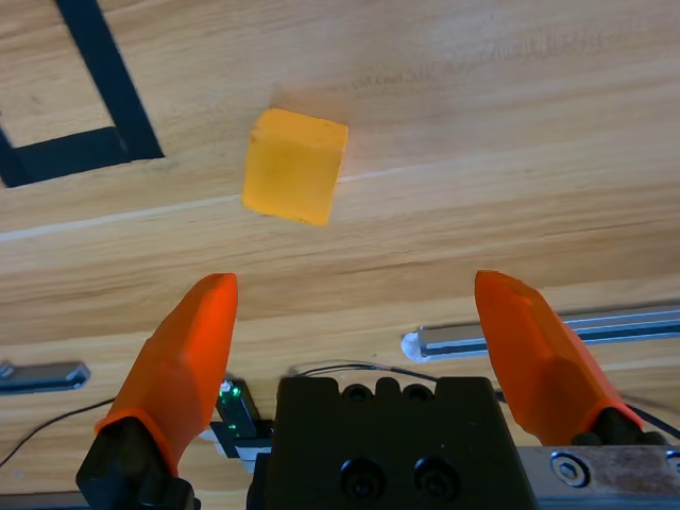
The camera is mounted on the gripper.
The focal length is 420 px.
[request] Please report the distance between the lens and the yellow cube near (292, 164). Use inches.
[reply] 7.0
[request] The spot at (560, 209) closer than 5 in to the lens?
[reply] No.
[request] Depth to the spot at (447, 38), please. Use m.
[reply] 0.182
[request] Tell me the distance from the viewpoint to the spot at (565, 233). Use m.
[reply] 0.233
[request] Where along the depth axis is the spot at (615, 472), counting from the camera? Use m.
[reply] 0.073
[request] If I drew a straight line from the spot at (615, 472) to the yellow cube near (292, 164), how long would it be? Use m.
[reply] 0.148
